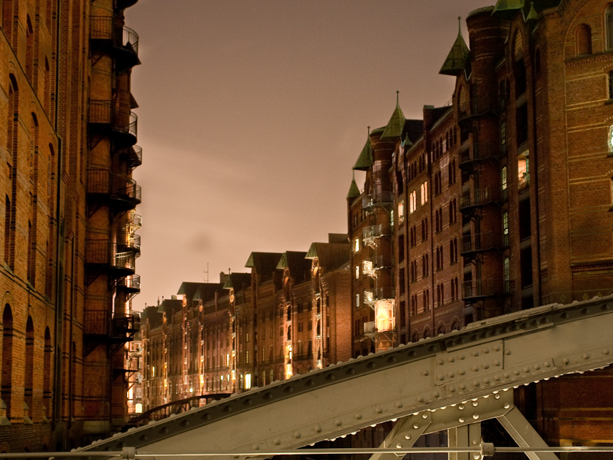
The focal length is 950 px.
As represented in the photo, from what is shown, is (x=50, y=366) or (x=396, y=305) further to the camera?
(x=396, y=305)

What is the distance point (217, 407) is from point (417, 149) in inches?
2123

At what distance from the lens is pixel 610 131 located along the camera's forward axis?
38.5 m

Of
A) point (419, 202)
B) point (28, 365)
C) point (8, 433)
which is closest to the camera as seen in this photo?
point (8, 433)

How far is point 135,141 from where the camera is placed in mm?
39562

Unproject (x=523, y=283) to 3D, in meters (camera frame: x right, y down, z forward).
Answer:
(9.57, 2.35, 42.06)

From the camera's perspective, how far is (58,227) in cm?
2639

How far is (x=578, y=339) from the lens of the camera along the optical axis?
7.77 meters

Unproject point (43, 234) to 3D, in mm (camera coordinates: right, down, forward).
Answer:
(-6530, 120, 23489)

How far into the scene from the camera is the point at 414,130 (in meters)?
66.6

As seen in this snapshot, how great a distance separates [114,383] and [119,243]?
762 centimetres

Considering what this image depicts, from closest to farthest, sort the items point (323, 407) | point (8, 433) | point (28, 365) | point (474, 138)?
point (323, 407)
point (8, 433)
point (28, 365)
point (474, 138)

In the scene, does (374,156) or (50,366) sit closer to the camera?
(50,366)

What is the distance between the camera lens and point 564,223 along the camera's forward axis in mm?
38534

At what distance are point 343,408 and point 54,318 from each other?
1920 centimetres

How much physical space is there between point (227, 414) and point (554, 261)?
3262 cm

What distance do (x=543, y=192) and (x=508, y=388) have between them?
3310 centimetres

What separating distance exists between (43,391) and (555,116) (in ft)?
78.7

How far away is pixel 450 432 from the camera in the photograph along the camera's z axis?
7.96m

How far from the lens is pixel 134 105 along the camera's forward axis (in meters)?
55.1

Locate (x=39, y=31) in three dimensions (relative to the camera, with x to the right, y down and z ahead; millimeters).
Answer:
(-6488, -4828, 23036)

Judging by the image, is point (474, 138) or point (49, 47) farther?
point (474, 138)

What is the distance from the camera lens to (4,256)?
1888cm
